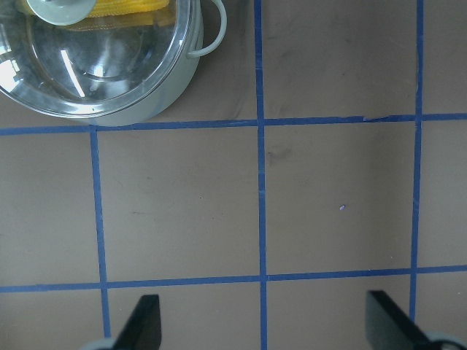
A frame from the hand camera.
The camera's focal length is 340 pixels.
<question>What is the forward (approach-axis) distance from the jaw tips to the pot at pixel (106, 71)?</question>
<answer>288 mm</answer>
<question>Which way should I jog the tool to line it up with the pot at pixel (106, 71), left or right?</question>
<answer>Left</answer>
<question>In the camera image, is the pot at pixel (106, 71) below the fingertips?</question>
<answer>No</answer>
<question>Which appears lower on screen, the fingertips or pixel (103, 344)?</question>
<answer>Pixel (103, 344)</answer>
